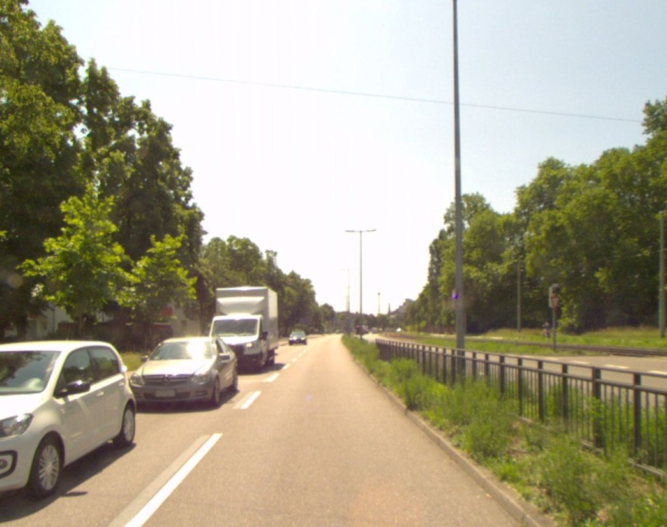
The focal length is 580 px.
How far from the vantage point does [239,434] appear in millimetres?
8883

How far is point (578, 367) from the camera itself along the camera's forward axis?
22.6 meters

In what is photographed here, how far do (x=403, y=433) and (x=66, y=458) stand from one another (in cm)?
506

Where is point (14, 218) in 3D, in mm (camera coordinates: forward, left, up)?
(24399, 13721, 1841)

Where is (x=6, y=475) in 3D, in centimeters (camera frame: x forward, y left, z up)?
(463, 282, -181)

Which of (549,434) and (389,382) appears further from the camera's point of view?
(389,382)

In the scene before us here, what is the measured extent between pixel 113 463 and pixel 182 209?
34.9 metres

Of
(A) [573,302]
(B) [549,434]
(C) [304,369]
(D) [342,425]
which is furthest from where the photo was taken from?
(A) [573,302]

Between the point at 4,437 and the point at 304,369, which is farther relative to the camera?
the point at 304,369

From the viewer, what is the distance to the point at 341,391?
1486 centimetres

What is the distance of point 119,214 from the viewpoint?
36.0 meters

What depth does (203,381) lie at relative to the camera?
11.2 m

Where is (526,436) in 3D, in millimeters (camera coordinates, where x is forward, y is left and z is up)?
(6719, -2215, -2027)

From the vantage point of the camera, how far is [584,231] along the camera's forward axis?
68139 millimetres

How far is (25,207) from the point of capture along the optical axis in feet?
74.7

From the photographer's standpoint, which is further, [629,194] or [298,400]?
[629,194]

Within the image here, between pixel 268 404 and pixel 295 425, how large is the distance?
2918 mm

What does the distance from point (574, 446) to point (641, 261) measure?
2401 inches

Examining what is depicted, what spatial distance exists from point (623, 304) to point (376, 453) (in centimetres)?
6343

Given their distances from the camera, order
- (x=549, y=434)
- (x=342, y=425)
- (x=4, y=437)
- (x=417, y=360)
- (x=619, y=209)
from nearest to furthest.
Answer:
(x=4, y=437)
(x=549, y=434)
(x=342, y=425)
(x=417, y=360)
(x=619, y=209)

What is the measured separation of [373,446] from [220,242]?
58.9m

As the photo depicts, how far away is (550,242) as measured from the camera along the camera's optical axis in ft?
231

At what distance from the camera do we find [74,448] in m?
5.71
